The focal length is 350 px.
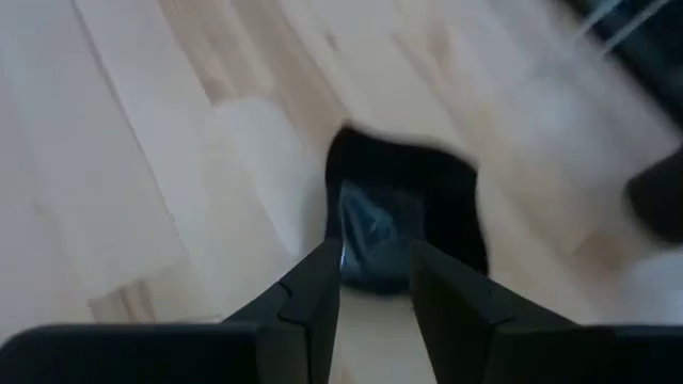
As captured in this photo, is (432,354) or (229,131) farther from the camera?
(229,131)

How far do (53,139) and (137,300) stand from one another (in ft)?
0.320

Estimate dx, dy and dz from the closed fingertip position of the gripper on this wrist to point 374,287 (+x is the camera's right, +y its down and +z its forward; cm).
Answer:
(0.5, 2.6, 5.6)

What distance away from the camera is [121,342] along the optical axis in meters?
0.035

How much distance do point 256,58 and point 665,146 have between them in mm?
376

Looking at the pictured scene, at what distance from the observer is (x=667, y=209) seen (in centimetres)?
25.1

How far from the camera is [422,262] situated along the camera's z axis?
9.0 cm

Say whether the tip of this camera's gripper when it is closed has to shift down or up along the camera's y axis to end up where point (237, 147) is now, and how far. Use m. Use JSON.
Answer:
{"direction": "up", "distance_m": 0.046}

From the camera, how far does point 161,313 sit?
161 millimetres

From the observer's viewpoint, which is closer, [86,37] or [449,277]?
[449,277]

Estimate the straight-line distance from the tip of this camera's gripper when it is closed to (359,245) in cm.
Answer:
6.1

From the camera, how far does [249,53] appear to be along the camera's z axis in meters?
0.234

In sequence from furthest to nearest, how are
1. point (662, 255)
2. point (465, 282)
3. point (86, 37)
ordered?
1. point (662, 255)
2. point (86, 37)
3. point (465, 282)

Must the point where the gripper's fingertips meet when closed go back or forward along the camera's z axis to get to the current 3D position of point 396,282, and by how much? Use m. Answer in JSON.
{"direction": "forward", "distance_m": 0.058}

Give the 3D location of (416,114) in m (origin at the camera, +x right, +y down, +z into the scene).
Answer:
(0.056, -0.059, 0.254)

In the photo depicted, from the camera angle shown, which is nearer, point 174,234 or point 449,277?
point 449,277

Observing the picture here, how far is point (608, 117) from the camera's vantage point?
0.315 m

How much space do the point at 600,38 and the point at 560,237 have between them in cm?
24.7

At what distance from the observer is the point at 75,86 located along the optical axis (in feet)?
0.633

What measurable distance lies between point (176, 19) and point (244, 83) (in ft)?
0.216

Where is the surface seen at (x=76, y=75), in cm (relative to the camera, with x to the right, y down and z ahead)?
(-15.2, -6.8, 19.6)

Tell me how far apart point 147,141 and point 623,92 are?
420mm

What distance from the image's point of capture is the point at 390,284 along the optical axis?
16.7 centimetres

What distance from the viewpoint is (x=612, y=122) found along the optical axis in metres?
0.315

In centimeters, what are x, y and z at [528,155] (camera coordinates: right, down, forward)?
(14.7, -3.1, 26.9)

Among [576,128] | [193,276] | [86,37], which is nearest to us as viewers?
[193,276]

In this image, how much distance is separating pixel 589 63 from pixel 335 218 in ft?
1.098
